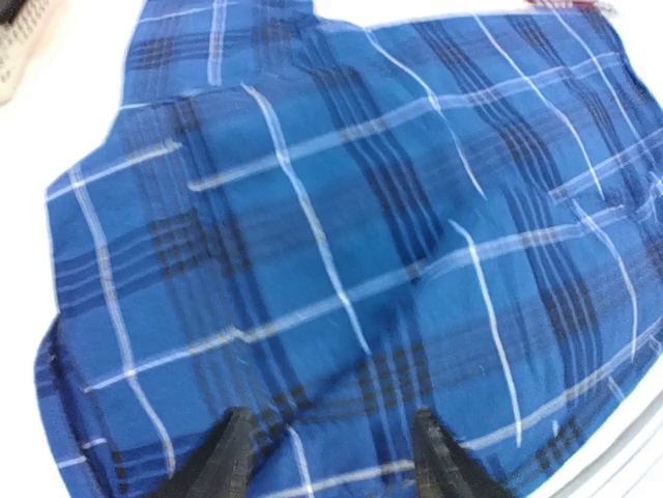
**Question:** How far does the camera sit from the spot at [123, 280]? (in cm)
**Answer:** approximately 19.8 centimetres

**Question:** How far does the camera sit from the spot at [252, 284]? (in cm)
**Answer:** approximately 20.2 centimetres

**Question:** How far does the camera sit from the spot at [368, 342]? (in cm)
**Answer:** approximately 19.5 centimetres

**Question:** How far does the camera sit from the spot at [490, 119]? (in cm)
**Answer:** approximately 25.8 centimetres

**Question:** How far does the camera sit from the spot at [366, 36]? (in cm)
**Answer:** approximately 27.8 centimetres

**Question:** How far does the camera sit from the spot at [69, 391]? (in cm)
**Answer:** approximately 17.2 centimetres

